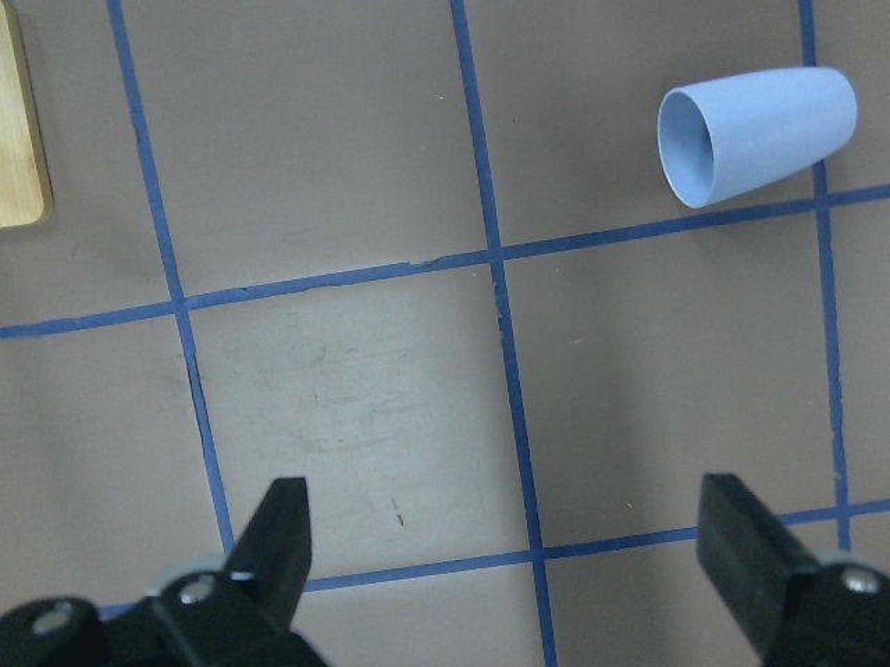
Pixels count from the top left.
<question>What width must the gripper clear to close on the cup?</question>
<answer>7.0 cm</answer>
